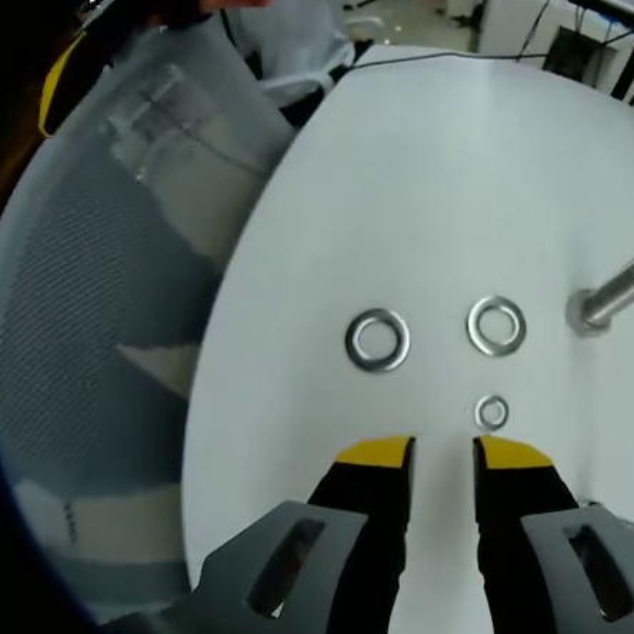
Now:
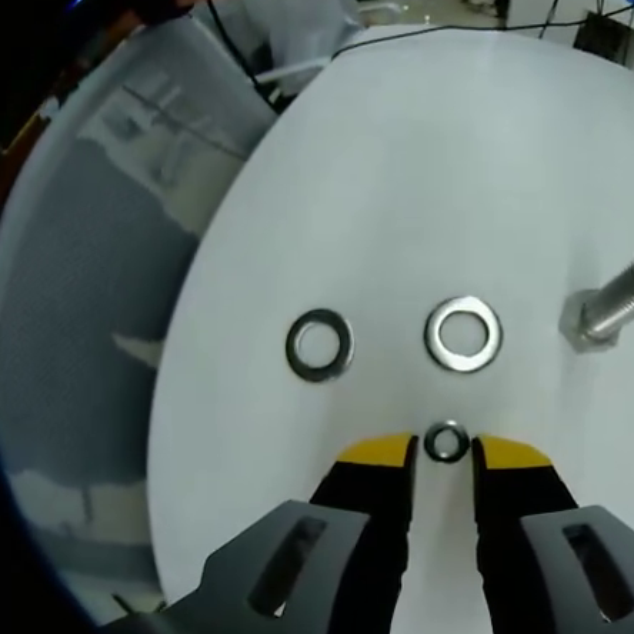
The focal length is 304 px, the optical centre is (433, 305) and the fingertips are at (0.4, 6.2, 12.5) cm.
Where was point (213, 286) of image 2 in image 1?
[254, 289]
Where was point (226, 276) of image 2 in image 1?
[268, 279]
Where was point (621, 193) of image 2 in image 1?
[605, 209]
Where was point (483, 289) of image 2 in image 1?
[499, 288]
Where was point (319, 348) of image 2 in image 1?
[378, 342]
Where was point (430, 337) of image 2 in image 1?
[470, 329]
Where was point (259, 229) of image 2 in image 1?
[297, 237]
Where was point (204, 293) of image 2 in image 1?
[245, 296]
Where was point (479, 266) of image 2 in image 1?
[490, 267]
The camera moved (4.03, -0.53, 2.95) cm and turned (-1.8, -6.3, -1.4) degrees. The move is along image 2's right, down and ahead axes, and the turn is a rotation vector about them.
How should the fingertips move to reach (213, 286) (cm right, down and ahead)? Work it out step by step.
Match in image 1: (254, 289)
Lens distortion: too large to triangulate
Estimated depth ~ 14.7 cm
Right of the camera ~ -13.2 cm
Down from the camera ~ -1.1 cm
From the fingertips = (right, down, depth) - fingertips = (-13.2, -1.1, 14.7) - (0.4, 6.2, 12.5) = (-13.6, -7.3, 2.2) cm
Would the fingertips close on that exact spot? no
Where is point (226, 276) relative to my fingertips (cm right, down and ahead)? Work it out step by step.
Match in image 1: (268, 279)
Lens distortion: too large to triangulate
Estimated depth ~ 14.9 cm
Right of the camera ~ -12.3 cm
Down from the camera ~ -1.7 cm
From the fingertips = (right, down, depth) - fingertips = (-12.3, -1.7, 14.9) - (0.4, 6.2, 12.5) = (-12.7, -7.9, 2.4) cm
Would the fingertips close on that exact spot? no
